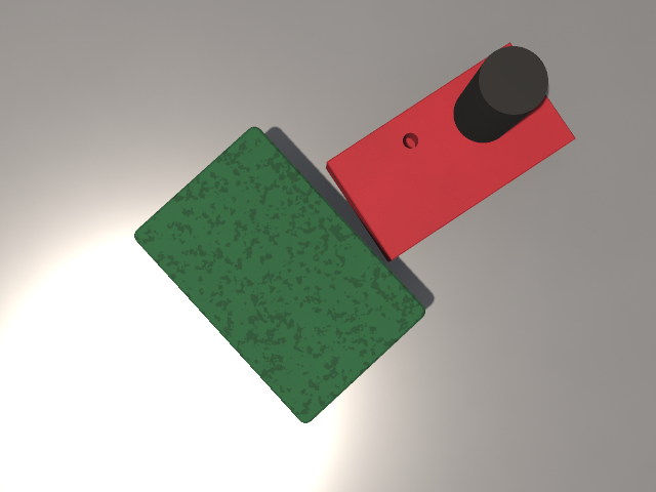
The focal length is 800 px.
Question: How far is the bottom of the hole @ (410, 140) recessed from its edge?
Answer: 1 centimeter.

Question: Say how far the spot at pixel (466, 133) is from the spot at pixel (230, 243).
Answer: 11 centimeters.

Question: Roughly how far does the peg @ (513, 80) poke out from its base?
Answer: 5 centimeters.

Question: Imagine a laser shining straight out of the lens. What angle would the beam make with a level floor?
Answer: 87°.

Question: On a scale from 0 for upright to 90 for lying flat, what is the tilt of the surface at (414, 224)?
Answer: 90°.

